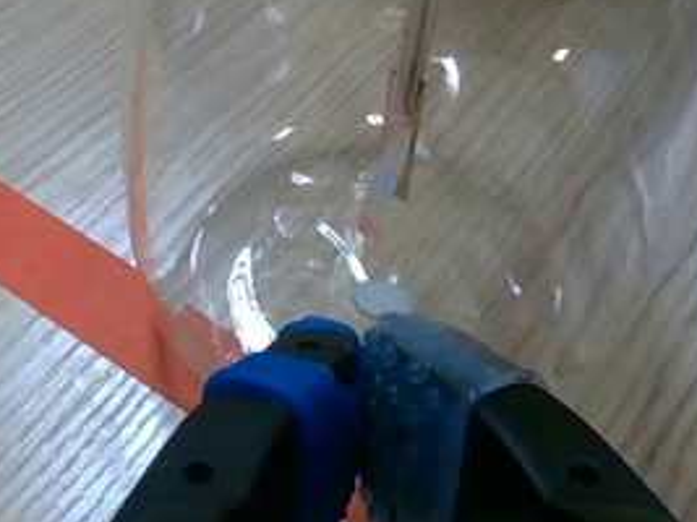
**Estimate the true distance between the point at (90, 382) and the point at (573, 418). [cm]**
Roughly 11.5 centimetres in a straight line.

**Which is nearest the camera out of the point at (345, 411) and the point at (77, 288)?**
The nearer one is the point at (345, 411).

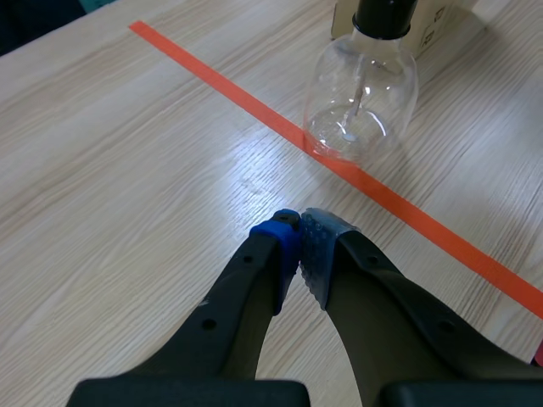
**Estimate the true distance between the point at (142, 153) and the point at (386, 61). [cm]**
Roughly 22.9 centimetres in a straight line.

**Which is nearest the camera out of the point at (142, 153) and the point at (349, 81)?**
The nearer one is the point at (349, 81).

